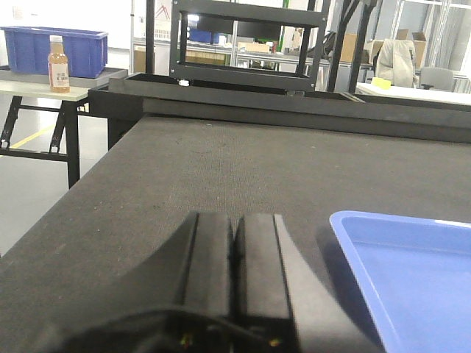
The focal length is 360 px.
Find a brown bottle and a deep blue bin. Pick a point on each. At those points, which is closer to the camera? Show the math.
Brown bottle: pixel (57, 59), depth ~ 118.6 cm
Deep blue bin: pixel (85, 47), depth ~ 131.4 cm
Compare the depths: 118.6 < 131.4
Closer: brown bottle
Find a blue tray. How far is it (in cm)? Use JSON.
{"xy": [409, 262], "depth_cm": 41.0}
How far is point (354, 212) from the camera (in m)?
0.44
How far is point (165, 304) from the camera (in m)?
0.07
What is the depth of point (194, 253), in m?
0.09
